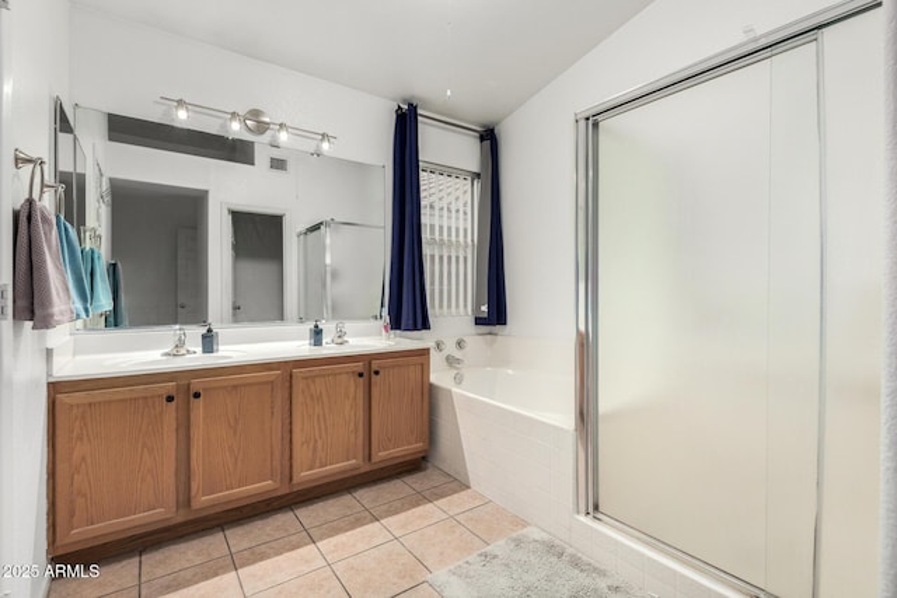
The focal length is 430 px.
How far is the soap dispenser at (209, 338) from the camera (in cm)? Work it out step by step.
Edge pixels: (208, 322), (208, 354)
Physical size ≈ 16.9 cm
Size in pixels = 354 − 322 = 32 px
Depth = focal length × physical size ÷ size in pixels = 430 × 16.9 ÷ 32 = 227.1 cm
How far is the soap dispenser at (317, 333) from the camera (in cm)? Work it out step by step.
Edge pixels: (317, 320), (316, 346)
Physical size ≈ 16.4 cm
Size in pixels = √((317 − 316)² + (346 − 320)²) = 26 px
Depth = focal length × physical size ÷ size in pixels = 430 × 16.4 ÷ 26 = 271.2 cm
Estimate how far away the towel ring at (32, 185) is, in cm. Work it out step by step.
Edge pixels: (38, 157), (35, 200)
Physical size ≈ 12.9 cm
Size in pixels = √((38 − 35)² + (200 − 157)²) = 43 px
Depth = focal length × physical size ÷ size in pixels = 430 × 12.9 ÷ 43 = 129.0 cm
